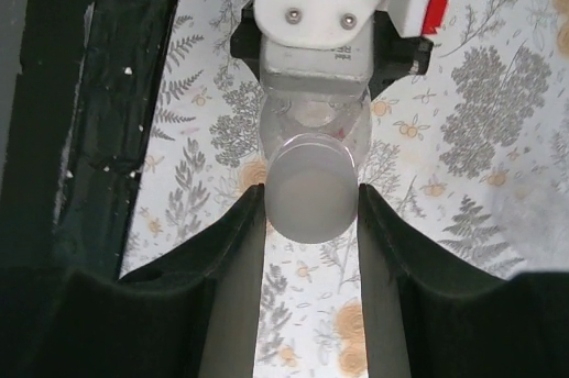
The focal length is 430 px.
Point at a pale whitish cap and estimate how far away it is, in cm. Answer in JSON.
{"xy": [313, 178], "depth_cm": 14.9}
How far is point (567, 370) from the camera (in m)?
0.031
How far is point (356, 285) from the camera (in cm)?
41.9
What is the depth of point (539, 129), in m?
0.398
